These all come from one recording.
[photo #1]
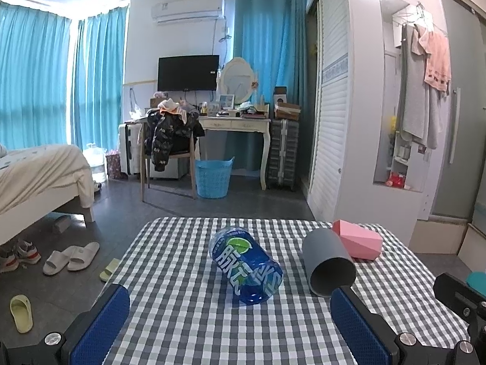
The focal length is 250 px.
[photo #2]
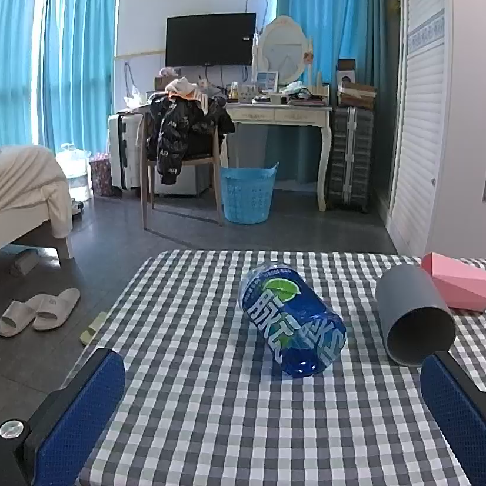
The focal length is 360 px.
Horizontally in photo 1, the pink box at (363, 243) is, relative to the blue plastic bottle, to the right.
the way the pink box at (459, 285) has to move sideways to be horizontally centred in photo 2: left.
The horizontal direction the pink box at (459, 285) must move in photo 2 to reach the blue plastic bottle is left.
